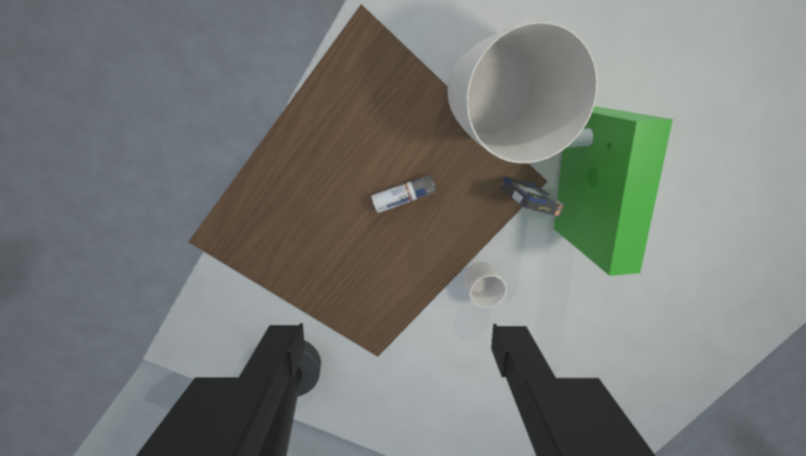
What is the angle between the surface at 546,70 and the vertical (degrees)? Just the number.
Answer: 6
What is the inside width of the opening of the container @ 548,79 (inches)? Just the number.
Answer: 4.2
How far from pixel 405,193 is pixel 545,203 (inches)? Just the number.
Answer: 5.8
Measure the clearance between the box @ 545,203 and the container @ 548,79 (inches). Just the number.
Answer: 1.8
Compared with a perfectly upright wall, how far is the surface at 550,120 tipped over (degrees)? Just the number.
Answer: 4
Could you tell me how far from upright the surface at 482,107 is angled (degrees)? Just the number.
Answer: 90
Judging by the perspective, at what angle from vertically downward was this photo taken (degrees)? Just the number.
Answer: 23
